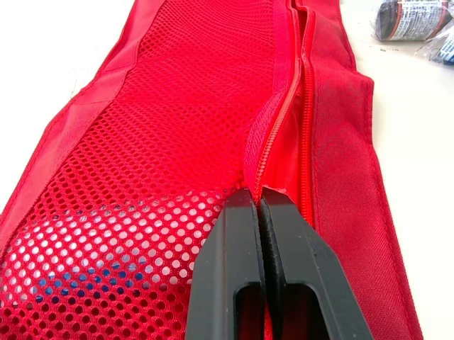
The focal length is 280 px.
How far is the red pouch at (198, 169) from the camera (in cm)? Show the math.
Actual size ≈ 18.5 cm
Opposite edges: (25, 169), (379, 169)
Size in the image = 379 - 25 = 354 px
Distance = focal length · actual size / size in the image = 280 · 18.5 / 354 = 14.6 cm
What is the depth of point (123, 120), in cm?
14.2
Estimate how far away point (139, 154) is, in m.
0.126
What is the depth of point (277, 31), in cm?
16.7
